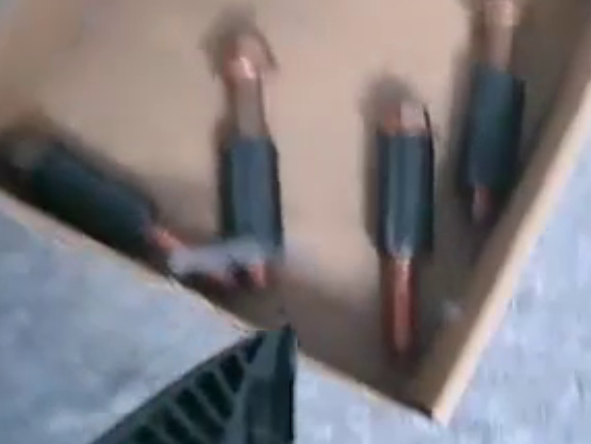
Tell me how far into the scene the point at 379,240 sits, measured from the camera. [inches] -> Approximately 10.9 in.
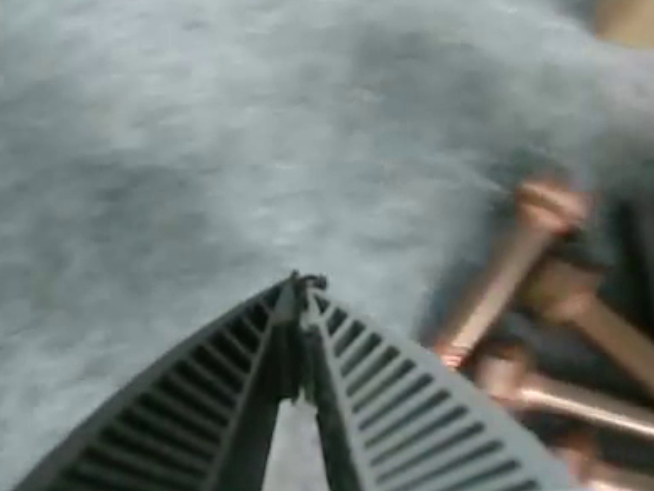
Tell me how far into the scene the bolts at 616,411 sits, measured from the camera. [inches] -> Approximately 6.7 in.
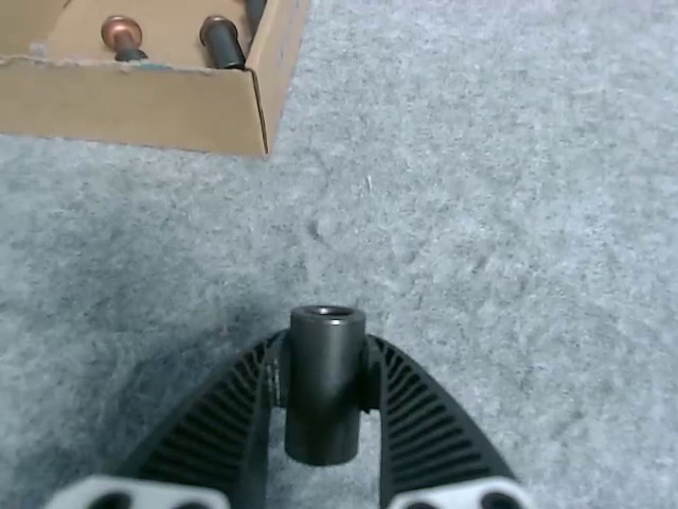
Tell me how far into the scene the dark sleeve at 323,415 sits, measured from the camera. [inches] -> Approximately 4.6 in.
